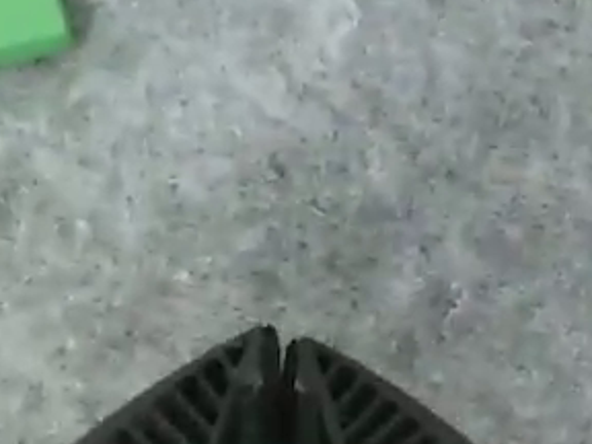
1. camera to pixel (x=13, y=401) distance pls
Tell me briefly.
Seen from the camera, pixel (x=13, y=401) lies at a depth of 14.5 cm.
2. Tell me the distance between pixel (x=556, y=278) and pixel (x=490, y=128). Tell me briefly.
The distance separating pixel (x=556, y=278) and pixel (x=490, y=128) is roughly 2.7 cm.
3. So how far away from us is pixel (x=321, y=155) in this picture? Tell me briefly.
From the viewpoint of this photo, pixel (x=321, y=155) is 15.3 cm away.
